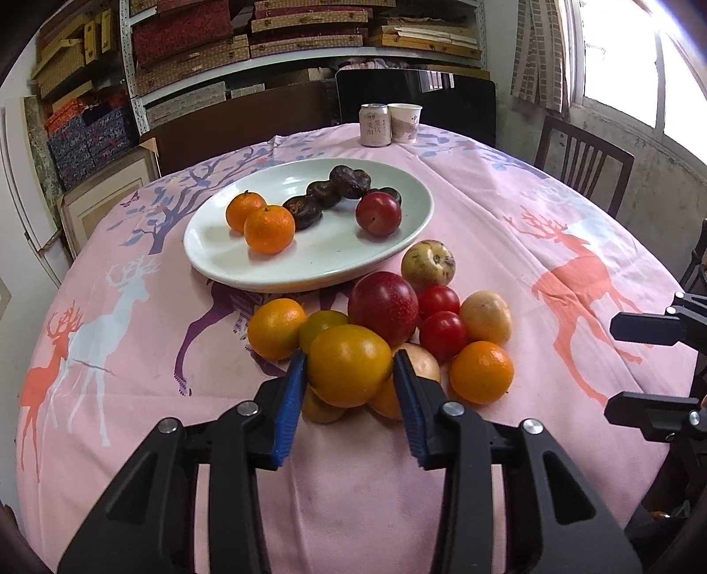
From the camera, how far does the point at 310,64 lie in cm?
97.6

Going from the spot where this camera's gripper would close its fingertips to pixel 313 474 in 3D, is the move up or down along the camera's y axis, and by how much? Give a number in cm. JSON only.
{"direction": "down", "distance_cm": 6.0}

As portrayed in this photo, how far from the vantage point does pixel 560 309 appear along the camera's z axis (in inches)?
6.86

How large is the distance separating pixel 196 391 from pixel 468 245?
26.2 centimetres

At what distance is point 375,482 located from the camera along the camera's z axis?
0.364 feet

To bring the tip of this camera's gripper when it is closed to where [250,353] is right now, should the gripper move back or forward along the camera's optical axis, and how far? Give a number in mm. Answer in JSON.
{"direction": "forward", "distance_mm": 45}

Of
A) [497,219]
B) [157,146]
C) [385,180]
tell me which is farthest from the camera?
[157,146]

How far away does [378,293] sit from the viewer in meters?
0.134

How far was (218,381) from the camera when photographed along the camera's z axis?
0.159 metres

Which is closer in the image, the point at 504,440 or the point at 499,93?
the point at 504,440

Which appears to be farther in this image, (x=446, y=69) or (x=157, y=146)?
(x=446, y=69)

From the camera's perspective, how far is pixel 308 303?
7.89 inches

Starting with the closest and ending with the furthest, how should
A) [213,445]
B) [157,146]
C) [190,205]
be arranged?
[213,445] → [190,205] → [157,146]

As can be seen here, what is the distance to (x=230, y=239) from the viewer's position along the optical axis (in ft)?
0.871

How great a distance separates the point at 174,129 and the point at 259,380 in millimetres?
1268

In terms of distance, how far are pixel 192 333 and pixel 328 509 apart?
162 mm

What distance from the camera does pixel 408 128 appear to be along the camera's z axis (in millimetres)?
481

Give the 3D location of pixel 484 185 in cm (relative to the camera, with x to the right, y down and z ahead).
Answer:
(19.3, -15.1, 33.2)

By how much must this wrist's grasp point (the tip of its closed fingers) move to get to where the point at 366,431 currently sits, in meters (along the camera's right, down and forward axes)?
(0.009, 0.041, 0.002)

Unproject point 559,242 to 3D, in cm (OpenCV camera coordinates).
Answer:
(24.1, -5.6, 24.1)

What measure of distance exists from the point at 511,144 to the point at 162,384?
1864mm

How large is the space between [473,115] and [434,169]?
124.2 centimetres

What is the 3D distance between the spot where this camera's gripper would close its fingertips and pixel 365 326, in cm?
1.9

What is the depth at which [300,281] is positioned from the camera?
0.566ft

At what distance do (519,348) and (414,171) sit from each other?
31.9cm

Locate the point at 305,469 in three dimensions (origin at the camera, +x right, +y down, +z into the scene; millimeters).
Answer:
(-23, 93, 119)

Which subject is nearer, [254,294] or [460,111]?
[254,294]
